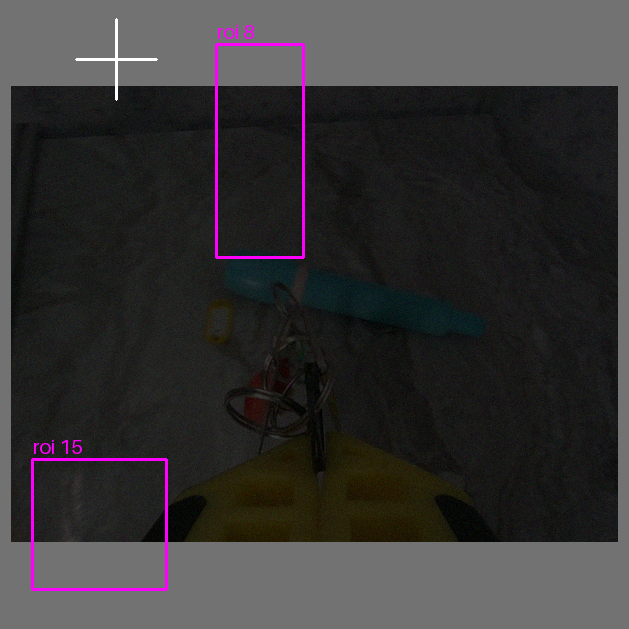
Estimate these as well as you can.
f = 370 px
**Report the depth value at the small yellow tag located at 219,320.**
Estimated at 32 cm.

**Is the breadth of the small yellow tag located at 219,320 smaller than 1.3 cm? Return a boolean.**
false

